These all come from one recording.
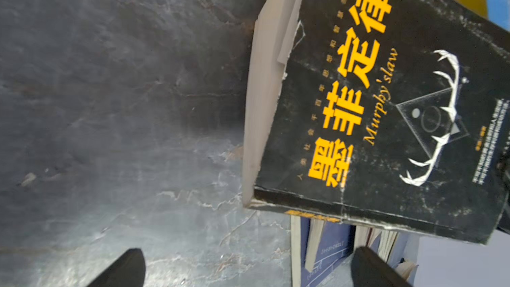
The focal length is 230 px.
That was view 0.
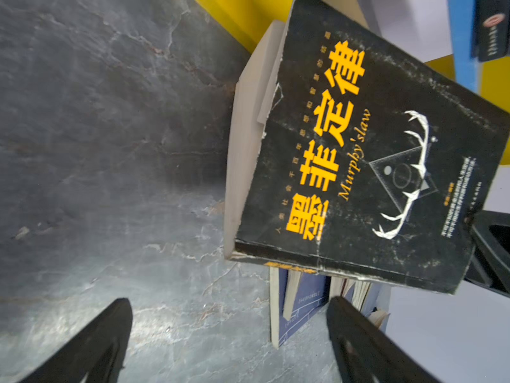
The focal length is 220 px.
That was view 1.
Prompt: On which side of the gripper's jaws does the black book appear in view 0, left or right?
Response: Right

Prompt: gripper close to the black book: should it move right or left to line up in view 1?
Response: Right

